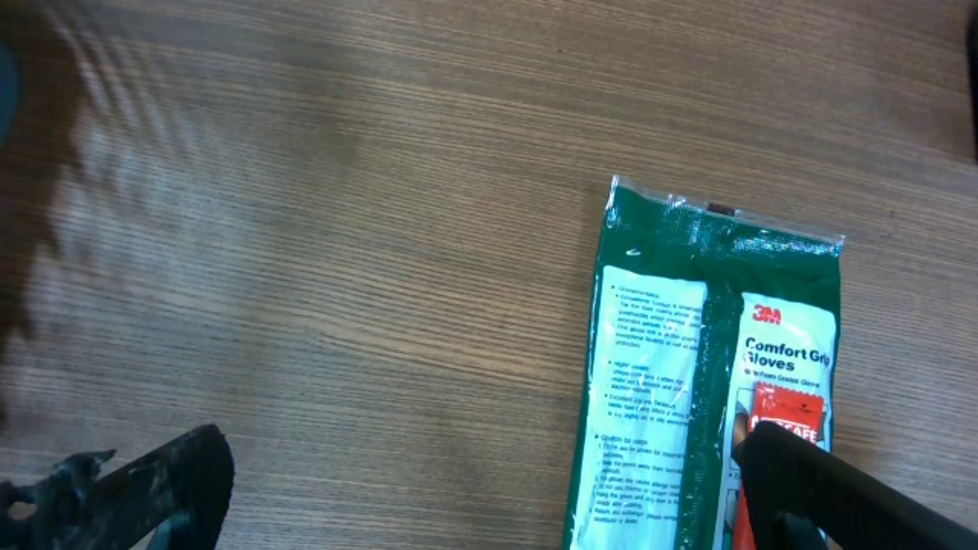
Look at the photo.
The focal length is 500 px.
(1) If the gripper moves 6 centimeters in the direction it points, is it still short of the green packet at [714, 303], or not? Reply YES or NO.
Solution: YES
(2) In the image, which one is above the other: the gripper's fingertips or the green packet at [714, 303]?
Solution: The green packet at [714, 303].
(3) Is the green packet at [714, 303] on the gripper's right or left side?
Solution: Right.
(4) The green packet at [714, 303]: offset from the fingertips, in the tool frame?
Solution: Right: 10.8 centimeters, down: 4.5 centimeters, forward: 13.9 centimeters.
